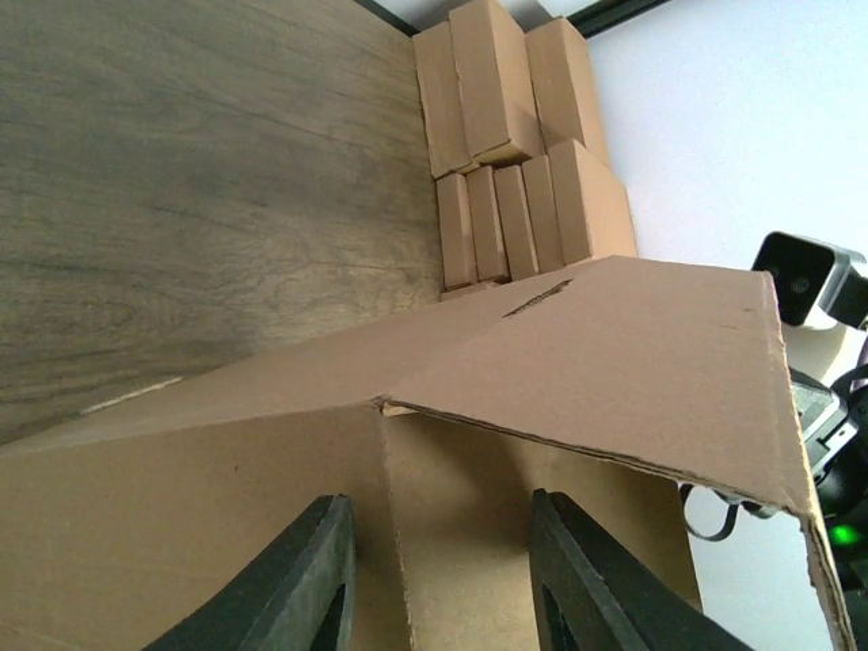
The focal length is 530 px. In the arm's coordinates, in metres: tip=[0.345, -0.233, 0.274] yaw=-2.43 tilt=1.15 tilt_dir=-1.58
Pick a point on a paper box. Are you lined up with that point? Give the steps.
Paper box: pixel (140, 502)
Going straight down, the gripper lands at: (442, 523)
Gap right in the image ≈ -0.012 m
Gap up in the image ≈ 0.004 m
Image right, in the arm's axes = (cos(yaw), sin(yaw)) = (cos(-2.43), sin(-2.43)) = (-0.757, -0.653)
Image up, in the arm's axes = (-sin(yaw), cos(yaw)) = (0.653, -0.757)
Move = gap right · image right + gap up · image up = -0.012 · (-0.757, -0.653) + 0.004 · (0.653, -0.757) = (0.012, 0.005) m
Target = tip + move = (0.345, -0.233) + (0.012, 0.005) = (0.357, -0.228) m
Distance to move = √(0.012² + 0.005²) = 0.013 m
Lined up (within 0.02 m)? 0.013 < 0.02, so yes
